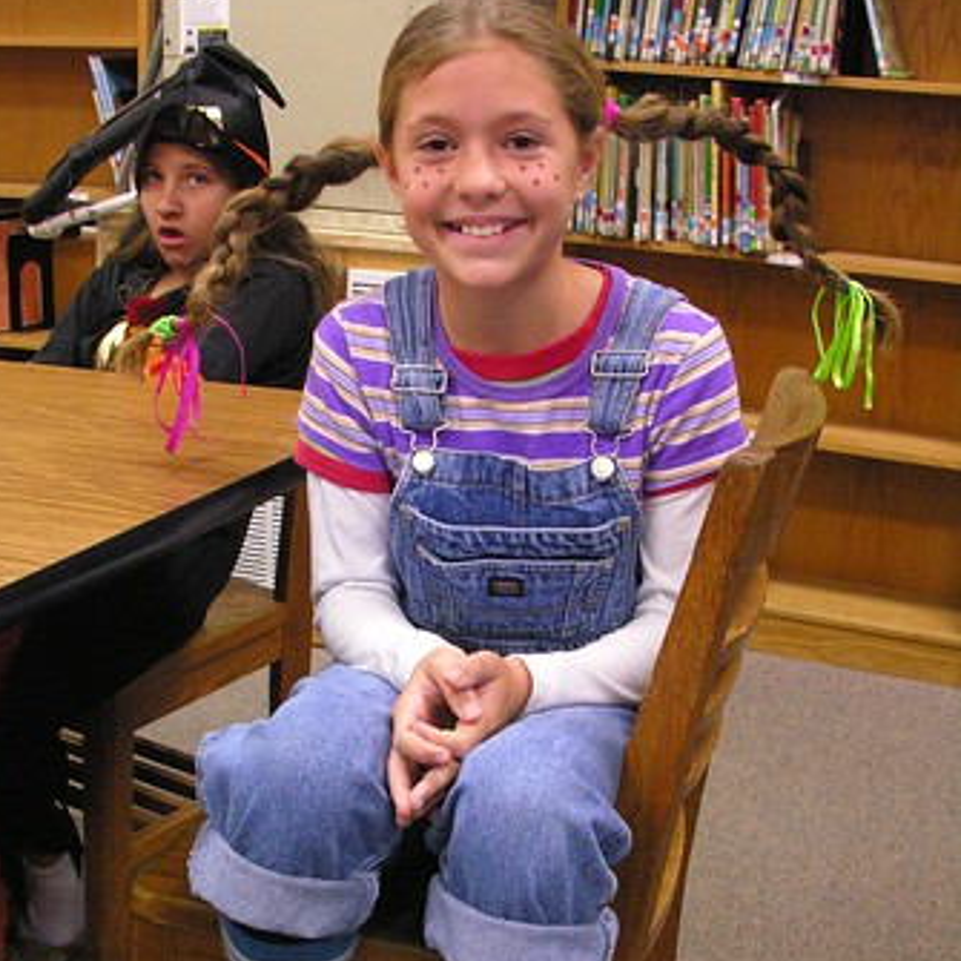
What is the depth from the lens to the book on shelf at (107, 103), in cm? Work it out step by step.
Edge pixels: (107, 55), (119, 189)
Physical size across the line of sight ≈ 33.0 cm
Size in pixels = √((119 − 107)² + (189 − 55)²) = 135 px
Focal length ≈ 1360 px
Depth = focal length × physical size ÷ size in pixels = 1360 × 33.0 ÷ 135 = 332.4 cm
